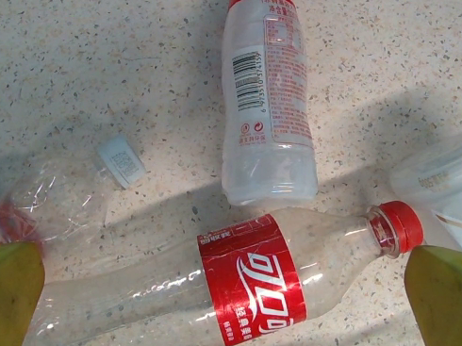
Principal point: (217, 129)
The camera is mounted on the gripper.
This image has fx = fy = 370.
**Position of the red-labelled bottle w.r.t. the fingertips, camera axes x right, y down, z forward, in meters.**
(0.013, 0.042, 0.089)

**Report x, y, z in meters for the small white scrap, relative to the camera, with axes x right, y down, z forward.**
(-0.056, 0.019, 0.216)

